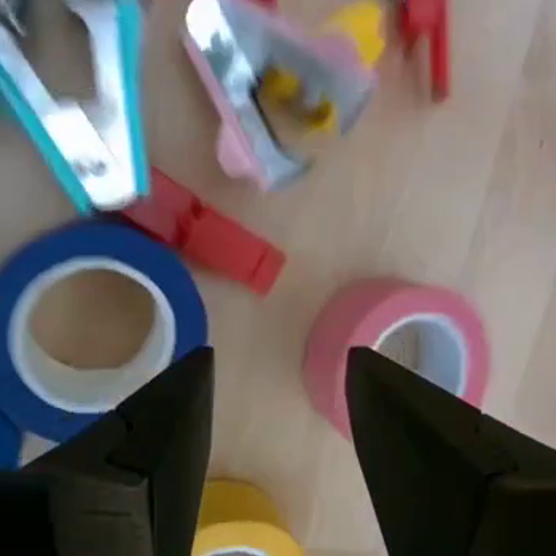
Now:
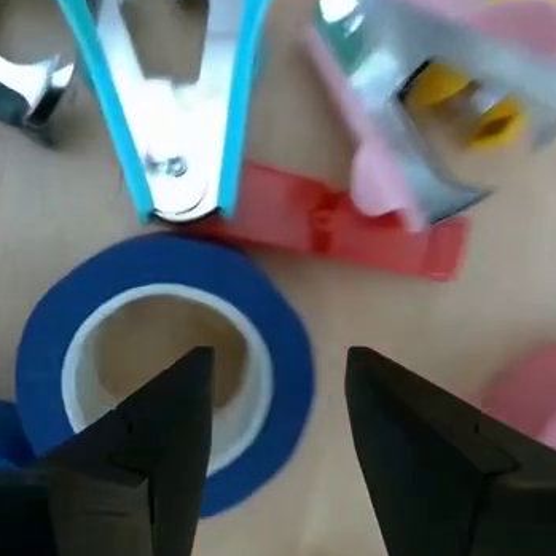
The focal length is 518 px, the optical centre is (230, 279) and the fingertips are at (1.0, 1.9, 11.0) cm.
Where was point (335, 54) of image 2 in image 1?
[208, 62]
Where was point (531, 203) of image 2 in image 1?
[343, 173]
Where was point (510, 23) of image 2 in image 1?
[325, 45]
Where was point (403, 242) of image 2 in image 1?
[257, 198]
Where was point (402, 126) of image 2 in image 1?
[255, 113]
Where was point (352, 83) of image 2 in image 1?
[222, 83]
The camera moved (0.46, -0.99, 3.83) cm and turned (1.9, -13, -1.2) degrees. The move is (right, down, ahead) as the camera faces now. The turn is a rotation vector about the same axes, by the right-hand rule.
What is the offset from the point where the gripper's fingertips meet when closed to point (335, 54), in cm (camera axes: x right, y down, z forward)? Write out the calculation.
In image 1: (208, 62)
Lens distortion: small
Without the rotation = (208, 62) rotated by (-1.9, 13, 1.2) degrees = (331, 79)
Disparity in y = 79 - 54 = 25 px
Pixels from centre = 79 - 279 = -200 px
Depth = (focal length * move down - pixels from centre * move ahead) / disparity = (518 * (-0.99) - (-200) * 3.83) / 25 = (-512.82 - (-766)) / 25 = 253.18 / 25 = 10.1 cm
Right of the camera = (x - centre x) * depth / focal length = (335 - 230) * 10.1 / 518 = 2.0 cm
Down from the camera = (y - centre y) * depth / focal length = (54 - 279) * 10.1 / 518 = -4.4 cm
From the fingertips = (right, down, depth) - fingertips = (2.0, -4.4, 10.1) - (1.0, 1.9, 11.0) = (1.0, -6.3, -0.9) cm
Is that point where the fingertips would close? no
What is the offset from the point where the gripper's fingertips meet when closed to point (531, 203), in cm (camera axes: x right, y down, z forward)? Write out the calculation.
In image 1: (343, 173)
Lens distortion: small
Without the rotation = (343, 173) rotated by (-1.9, 13, 1.2) degrees = (476, 187)
Disparity in x = 476 - 531 = -55 px
Pixels from centre = 476 - 230 = 246 px
Depth = (focal length * move right - pixels from centre * move ahead) / disparity = (518 * 0.46 - 246 * 3.83) / (-55) = (238.28 - 942.18) / (-55) = -703.9 / (-55) = 12.8 cm
Right of the camera = (x - centre x) * depth / focal length = (531 - 230) * 12.8 / 518 = 7.4 cm
Down from the camera = (y - centre y) * depth / focal length = (203 - 279) * 12.8 / 518 = -1.9 cm
From the fingertips = (right, down, depth) - fingertips = (7.4, -1.9, 12.8) - (1.0, 1.9, 11.0) = (6.4, -3.8, 1.8) cm
Is that point where the fingertips would close? no
